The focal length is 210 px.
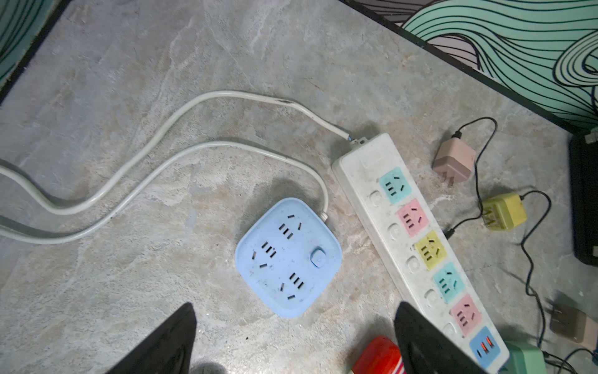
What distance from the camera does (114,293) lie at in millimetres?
210

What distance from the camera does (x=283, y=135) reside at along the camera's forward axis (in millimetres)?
269

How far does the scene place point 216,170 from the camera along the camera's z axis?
244 millimetres

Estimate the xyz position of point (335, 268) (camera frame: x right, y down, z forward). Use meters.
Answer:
(0.044, 0.079, 0.228)

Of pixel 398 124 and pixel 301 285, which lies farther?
pixel 398 124

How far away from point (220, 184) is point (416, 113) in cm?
29.7

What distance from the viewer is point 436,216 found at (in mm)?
298

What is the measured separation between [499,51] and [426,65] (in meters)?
0.125

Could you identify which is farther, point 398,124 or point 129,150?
point 398,124

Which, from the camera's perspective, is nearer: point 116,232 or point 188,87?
point 116,232

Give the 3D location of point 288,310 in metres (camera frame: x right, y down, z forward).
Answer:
(-0.006, 0.113, 0.212)

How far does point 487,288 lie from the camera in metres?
0.297

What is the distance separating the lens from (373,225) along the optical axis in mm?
247

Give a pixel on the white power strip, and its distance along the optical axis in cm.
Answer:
(417, 246), 25.2 cm

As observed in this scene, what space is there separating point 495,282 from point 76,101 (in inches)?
23.04

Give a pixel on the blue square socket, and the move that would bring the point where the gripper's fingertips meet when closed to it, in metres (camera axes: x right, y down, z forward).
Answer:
[287,257], offset (-0.008, 0.014, 0.122)

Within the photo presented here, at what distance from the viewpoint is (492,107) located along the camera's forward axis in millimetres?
348

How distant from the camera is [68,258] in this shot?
8.30 inches

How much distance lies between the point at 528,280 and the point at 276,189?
39.4 cm
